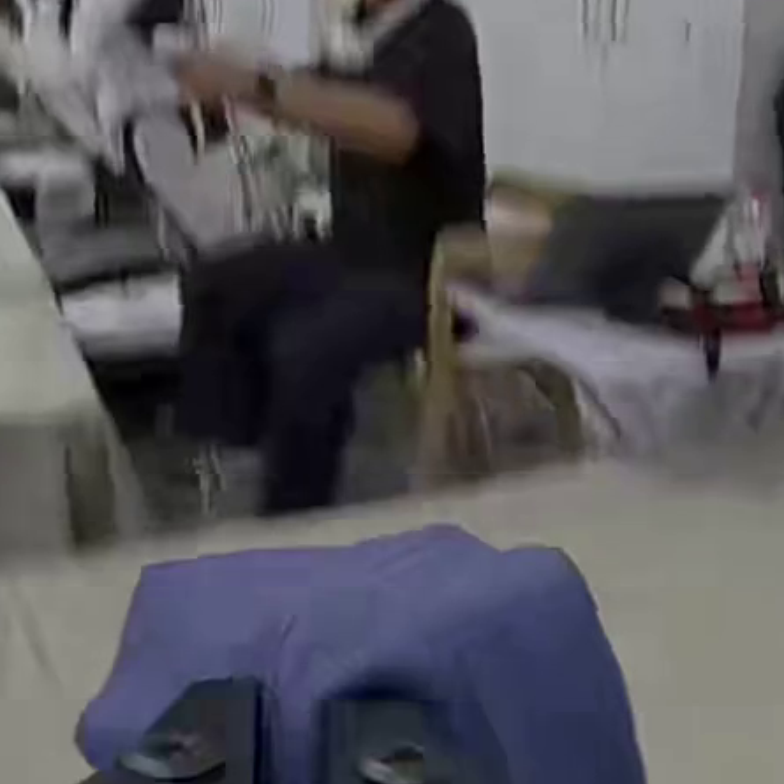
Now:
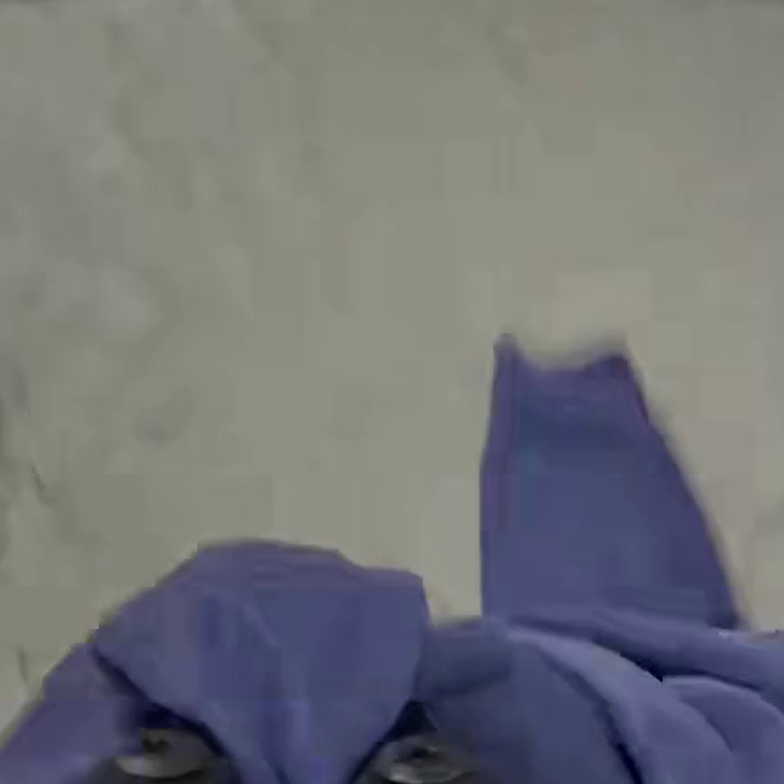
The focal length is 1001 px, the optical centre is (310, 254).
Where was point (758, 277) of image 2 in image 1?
out of view
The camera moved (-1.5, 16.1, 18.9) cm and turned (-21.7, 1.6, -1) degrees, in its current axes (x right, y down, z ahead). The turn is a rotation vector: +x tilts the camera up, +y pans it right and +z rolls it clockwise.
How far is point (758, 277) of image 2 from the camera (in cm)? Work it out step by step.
Match in image 1: out of view, so can't triangulate
Estimated depth ≈ 60.4 cm
